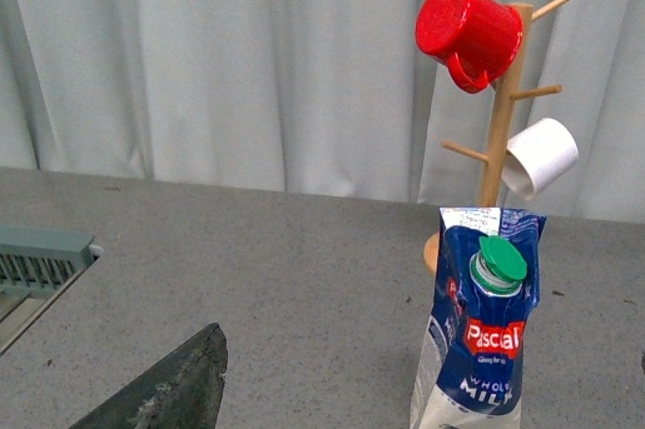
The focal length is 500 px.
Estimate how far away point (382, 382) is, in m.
0.45
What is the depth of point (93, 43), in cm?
65.2
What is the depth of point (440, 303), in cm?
33.9
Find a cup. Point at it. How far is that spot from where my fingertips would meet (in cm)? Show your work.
Where the fingertips would meet: at (435, 343), depth ≈ 10.2 cm
Cup: at (470, 31), depth ≈ 40.8 cm
Ahead = object depth − fingertip depth = 40.8 − 10.2 = 30.6 cm
Right of the fingertips ≈ 6.0 cm
Down from the fingertips ≈ -19.9 cm
Distance = √(ahead² + right² + down²) = √(30.6² + 6.0² + (-19.9)²) = 37.0 cm
